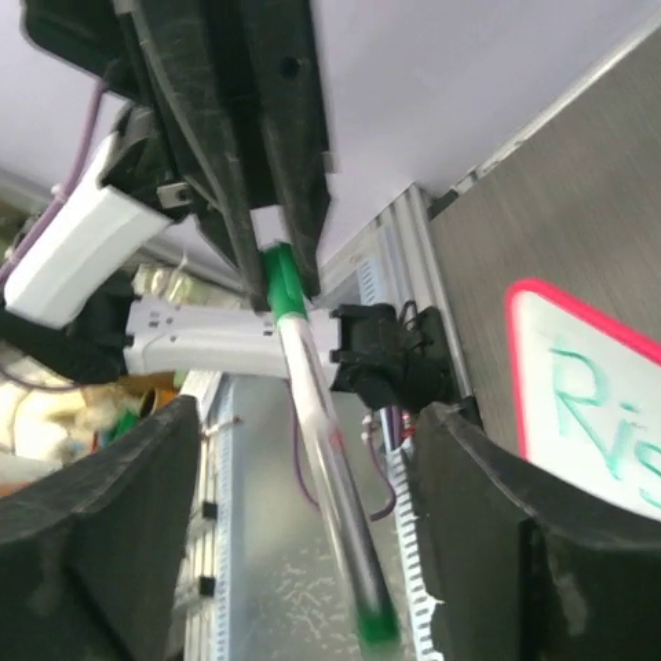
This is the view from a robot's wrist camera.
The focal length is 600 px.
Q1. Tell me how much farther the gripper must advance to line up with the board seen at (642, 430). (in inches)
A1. 1.9 in

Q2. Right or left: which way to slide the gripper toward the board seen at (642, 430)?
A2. right

